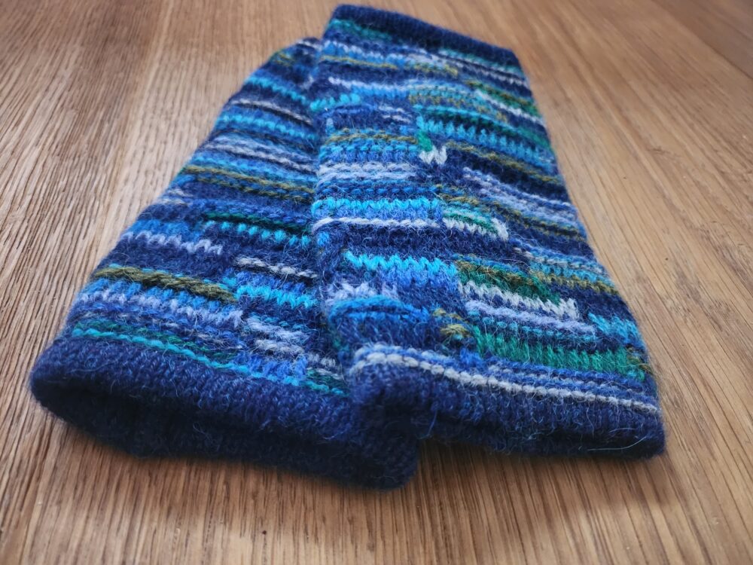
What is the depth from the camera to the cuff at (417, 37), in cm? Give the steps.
Edges: (332, 13), (517, 58)
Real size across the view ≈ 8.8 cm
Size in the image = sqrt((517 - 332)^2 + (58 - 13)^2) = 190 px
Focal length ≈ 520 px
Distance = focal length * real size / size in the image = 520 * 8.8 / 190 = 24.1 cm
